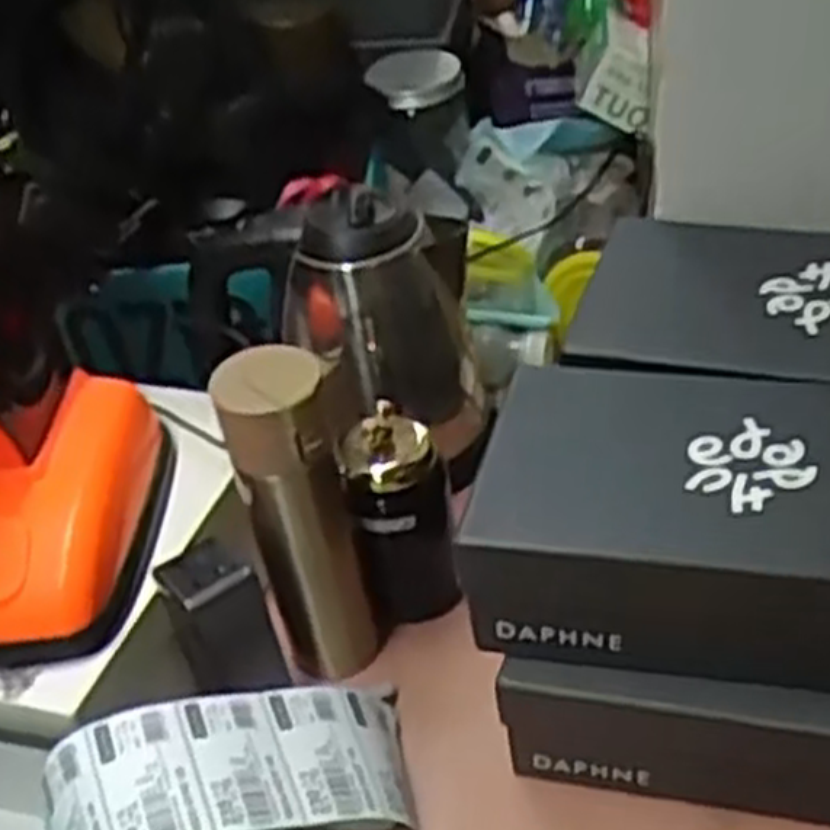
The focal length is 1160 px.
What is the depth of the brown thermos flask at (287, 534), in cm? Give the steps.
Endpoints: (260, 345), (330, 682)
Real size ≈ 21.6 cm
Size in pixels = √((330 - 260)² + (682 - 345)²) = 344 px
Depth = focal length · real size / size in pixels = 1160 · 21.6 / 344 = 72.8 cm
